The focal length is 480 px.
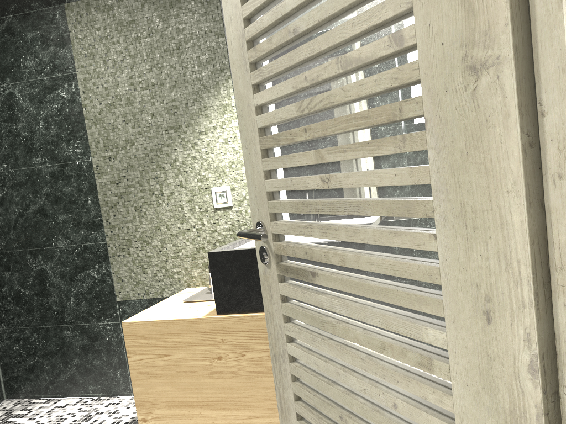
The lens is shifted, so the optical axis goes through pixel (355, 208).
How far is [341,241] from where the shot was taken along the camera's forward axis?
124cm

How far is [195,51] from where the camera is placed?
9.62ft

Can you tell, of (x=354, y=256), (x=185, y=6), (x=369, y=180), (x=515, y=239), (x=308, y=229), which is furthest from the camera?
(x=185, y=6)

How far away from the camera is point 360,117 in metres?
1.06

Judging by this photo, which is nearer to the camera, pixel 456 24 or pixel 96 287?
pixel 456 24

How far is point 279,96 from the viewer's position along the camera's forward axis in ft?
4.40

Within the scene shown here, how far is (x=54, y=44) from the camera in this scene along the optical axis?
3108 mm

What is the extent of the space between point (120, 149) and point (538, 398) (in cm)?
301

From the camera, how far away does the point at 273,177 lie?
4.90 ft

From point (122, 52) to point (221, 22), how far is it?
0.69 meters

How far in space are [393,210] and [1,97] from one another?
338cm

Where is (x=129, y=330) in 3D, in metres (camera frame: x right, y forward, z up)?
(-1.17, 2.50, -0.63)

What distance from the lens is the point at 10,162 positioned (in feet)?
10.7

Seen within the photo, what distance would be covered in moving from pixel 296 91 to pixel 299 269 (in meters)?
0.50

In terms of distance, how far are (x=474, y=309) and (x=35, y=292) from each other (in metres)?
3.50

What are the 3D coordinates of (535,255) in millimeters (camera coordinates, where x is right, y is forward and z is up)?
(286, 769, -76)

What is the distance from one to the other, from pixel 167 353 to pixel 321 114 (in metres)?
1.82

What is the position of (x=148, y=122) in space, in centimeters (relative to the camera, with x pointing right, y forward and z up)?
(-130, 304, 54)

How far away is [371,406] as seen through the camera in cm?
122

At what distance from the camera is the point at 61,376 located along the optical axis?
3.39m

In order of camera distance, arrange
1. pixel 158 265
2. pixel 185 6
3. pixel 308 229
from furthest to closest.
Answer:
pixel 158 265 > pixel 185 6 > pixel 308 229

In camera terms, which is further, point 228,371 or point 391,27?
point 228,371

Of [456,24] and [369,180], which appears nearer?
[456,24]
